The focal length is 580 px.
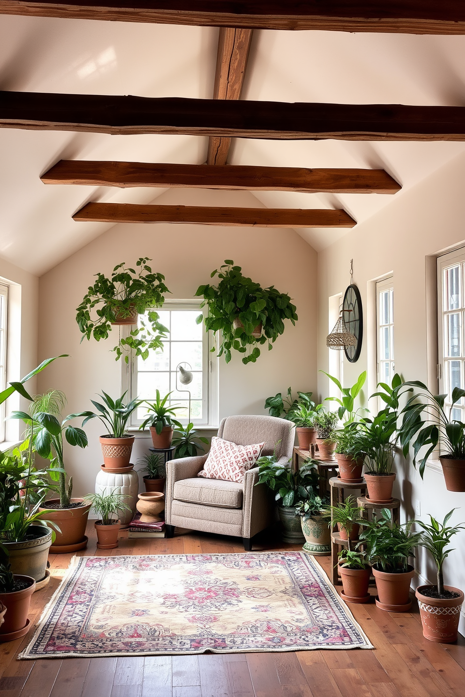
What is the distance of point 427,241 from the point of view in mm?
3357

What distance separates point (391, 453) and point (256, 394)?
7.38ft

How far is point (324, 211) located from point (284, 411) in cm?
206

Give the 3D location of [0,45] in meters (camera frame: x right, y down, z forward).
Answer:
(-0.98, -1.28, 2.45)

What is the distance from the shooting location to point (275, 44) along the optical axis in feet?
10.9

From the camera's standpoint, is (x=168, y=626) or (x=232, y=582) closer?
(x=168, y=626)

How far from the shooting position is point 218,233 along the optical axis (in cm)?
581

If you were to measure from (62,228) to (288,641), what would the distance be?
3.51 meters

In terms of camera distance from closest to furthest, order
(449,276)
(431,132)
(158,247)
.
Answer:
(431,132)
(449,276)
(158,247)

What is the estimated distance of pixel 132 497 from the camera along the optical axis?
5.05 m

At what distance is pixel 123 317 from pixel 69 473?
68.1 inches

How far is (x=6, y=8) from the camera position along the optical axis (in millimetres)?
1843

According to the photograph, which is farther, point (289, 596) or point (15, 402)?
point (15, 402)

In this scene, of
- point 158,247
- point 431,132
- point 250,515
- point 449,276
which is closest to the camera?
point 431,132

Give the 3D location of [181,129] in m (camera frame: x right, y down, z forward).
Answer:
(-0.24, -1.00, 2.66)

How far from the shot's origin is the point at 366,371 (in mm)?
4418

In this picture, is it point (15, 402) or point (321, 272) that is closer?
point (15, 402)

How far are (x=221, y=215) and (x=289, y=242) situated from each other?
1235mm

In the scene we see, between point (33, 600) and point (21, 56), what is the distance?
9.82ft

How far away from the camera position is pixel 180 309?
19.2ft

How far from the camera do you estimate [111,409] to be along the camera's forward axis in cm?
516

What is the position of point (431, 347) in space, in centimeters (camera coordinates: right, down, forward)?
(116, -1, 336)

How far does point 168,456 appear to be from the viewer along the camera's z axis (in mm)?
5445
